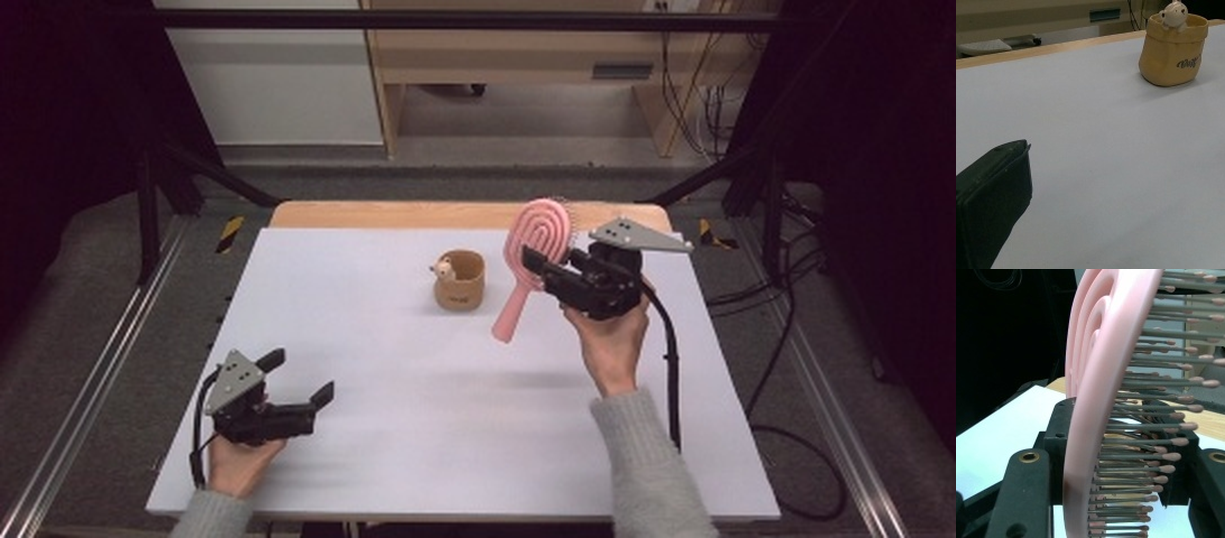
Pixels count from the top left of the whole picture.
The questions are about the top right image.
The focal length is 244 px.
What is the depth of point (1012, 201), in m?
0.08
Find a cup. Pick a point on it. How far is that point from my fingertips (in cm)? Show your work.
Where the fingertips would meet: at (1138, 150), depth ≈ 11.4 cm
Cup: at (1173, 49), depth ≈ 29.7 cm
Forward = object depth - fingertip depth = 29.7 - 11.4 = 18.3 cm
Right of the fingertips ≈ 5.9 cm
Down from the fingertips ≈ -11.1 cm
Straight-line distance = sqrt(forward^2 + right^2 + down^2) = sqrt(18.3^2 + 5.9^2 + (-11.1)^2) = 22.2 cm
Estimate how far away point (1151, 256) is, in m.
0.16
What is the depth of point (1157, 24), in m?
0.29
